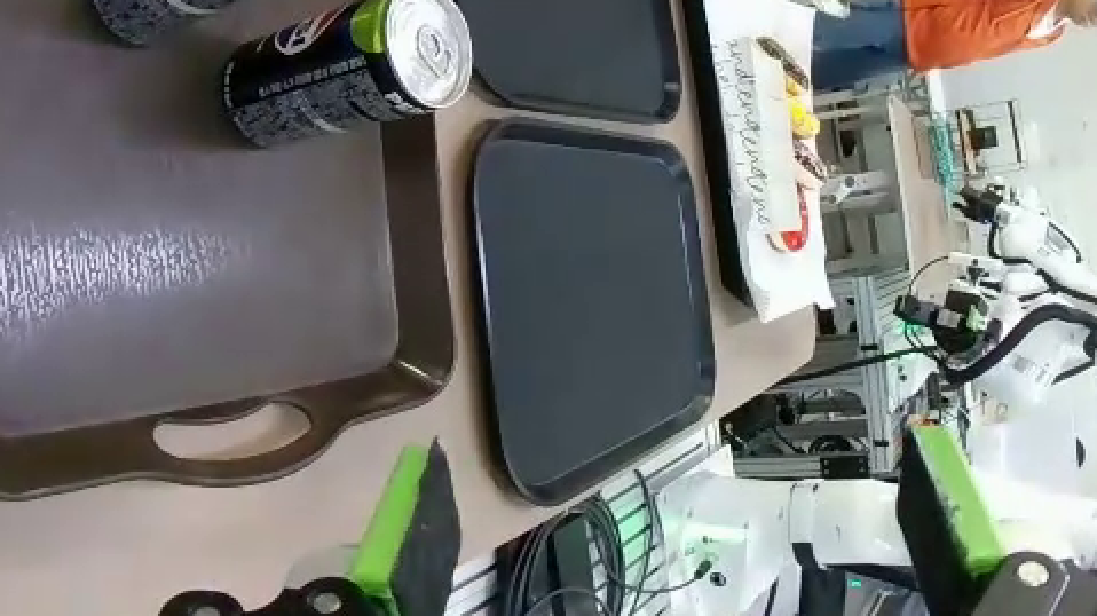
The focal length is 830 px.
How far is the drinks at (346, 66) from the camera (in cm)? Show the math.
Real size: about 4.6 cm
Edge pixels: (329, 15), (365, 122)
Size in the image = sqrt((365 - 329)^2 + (122 - 15)^2) = 113 px
Depth = focal length * real size / size in the image = 830 * 4.6 / 113 = 33.8 cm
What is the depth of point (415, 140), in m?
0.455
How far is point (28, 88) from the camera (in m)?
0.266
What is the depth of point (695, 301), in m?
0.783
